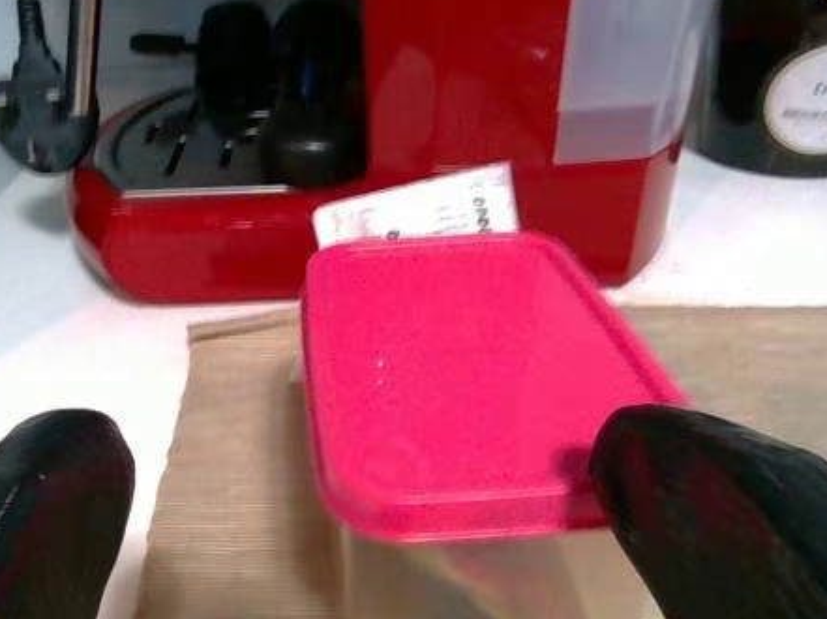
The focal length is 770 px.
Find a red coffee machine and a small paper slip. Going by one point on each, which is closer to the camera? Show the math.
Red coffee machine: pixel (533, 30), depth ≈ 24.5 cm
Small paper slip: pixel (469, 201), depth ≈ 26.9 cm
Compare the depths: 24.5 < 26.9
Closer: red coffee machine
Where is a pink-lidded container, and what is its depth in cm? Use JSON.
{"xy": [469, 361], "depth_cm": 14.4}
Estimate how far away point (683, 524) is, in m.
0.083
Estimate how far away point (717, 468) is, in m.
0.076
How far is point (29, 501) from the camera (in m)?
0.072
